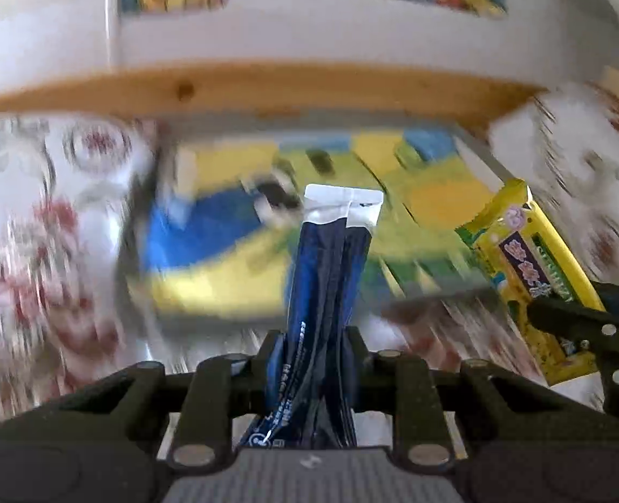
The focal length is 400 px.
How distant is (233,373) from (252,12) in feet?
1.501

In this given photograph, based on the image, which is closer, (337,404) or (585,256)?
(337,404)

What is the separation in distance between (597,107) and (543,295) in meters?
0.359

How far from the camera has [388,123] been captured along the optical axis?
46.9 centimetres

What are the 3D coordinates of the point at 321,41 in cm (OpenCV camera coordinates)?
(1.6, -26.8, 46.1)

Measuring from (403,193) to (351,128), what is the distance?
0.113m

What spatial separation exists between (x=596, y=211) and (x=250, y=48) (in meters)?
0.442

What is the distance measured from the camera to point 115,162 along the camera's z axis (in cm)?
32.3

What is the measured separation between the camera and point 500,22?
0.483 meters

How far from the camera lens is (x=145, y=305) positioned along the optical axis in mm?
244

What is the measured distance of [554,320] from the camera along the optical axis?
16.1 cm

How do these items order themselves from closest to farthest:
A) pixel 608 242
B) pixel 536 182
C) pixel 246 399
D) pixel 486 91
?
1. pixel 246 399
2. pixel 608 242
3. pixel 536 182
4. pixel 486 91

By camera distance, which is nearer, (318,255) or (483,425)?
(483,425)

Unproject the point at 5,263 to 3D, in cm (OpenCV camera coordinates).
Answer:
(-22.2, 1.0, 23.1)

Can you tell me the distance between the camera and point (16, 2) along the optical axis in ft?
1.056

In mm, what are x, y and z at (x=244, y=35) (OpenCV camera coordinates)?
(-80, -264, 436)

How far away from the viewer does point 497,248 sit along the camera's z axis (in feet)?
0.629

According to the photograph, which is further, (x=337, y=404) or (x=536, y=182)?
(x=536, y=182)

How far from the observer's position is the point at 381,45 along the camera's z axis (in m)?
0.478

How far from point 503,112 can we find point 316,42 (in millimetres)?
274

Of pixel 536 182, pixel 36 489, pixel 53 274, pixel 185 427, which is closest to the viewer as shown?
pixel 36 489

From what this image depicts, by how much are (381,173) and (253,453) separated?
1.318ft

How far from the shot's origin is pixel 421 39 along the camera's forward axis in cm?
48.3
